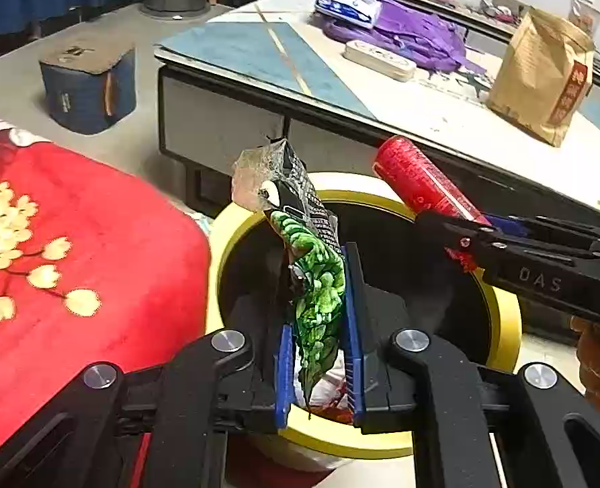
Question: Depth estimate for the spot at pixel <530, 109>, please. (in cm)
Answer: 71.3 cm

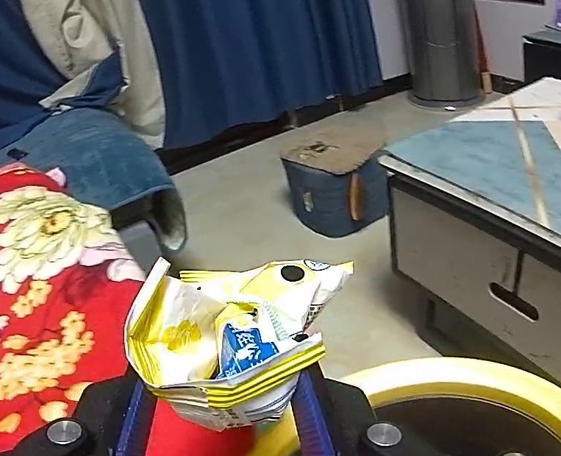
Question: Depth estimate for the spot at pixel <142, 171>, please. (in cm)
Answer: 102.2 cm

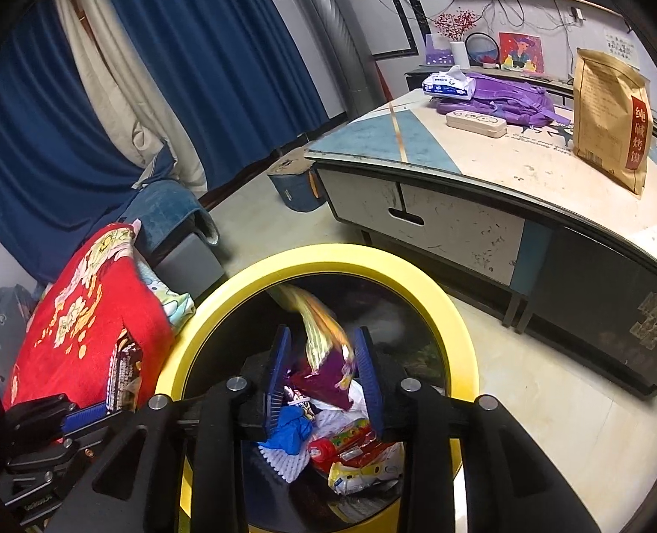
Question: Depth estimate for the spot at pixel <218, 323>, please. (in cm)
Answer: 25.7 cm

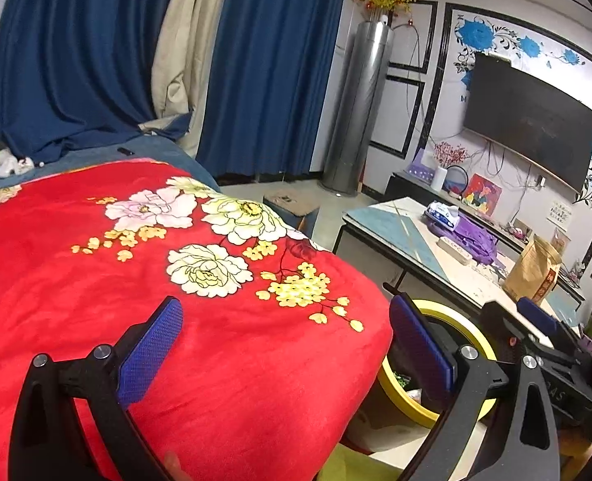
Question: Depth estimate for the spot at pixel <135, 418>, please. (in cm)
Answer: 13.0 cm

